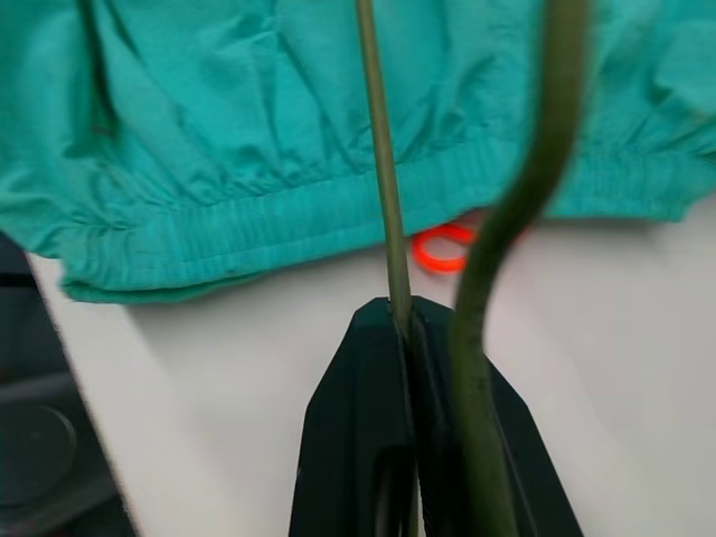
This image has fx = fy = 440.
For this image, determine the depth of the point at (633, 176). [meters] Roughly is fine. 0.16 m
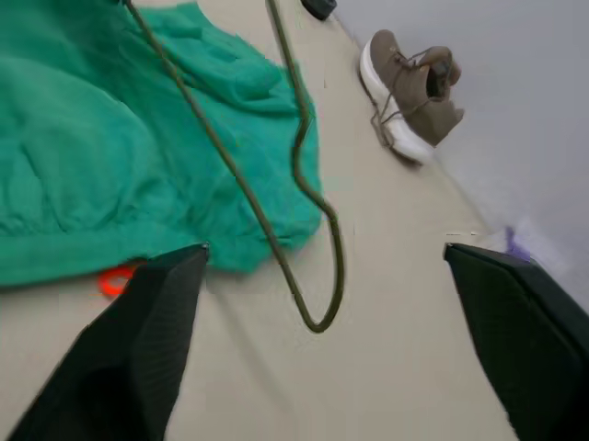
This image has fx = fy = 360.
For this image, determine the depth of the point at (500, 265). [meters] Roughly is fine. 0.08 m
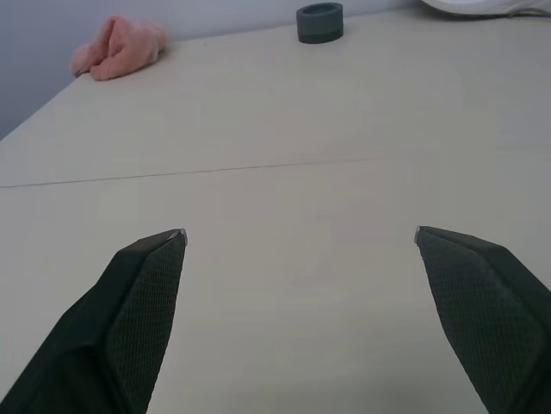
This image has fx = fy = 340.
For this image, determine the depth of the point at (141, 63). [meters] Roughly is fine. 0.48 m
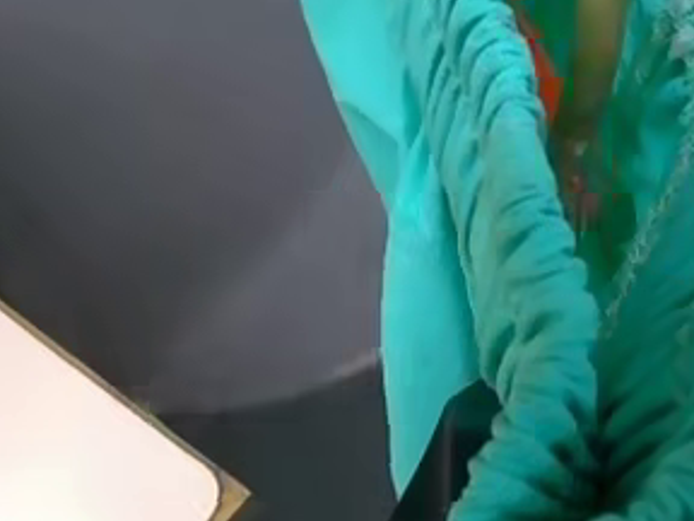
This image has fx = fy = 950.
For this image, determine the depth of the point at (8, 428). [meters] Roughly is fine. 0.32 m
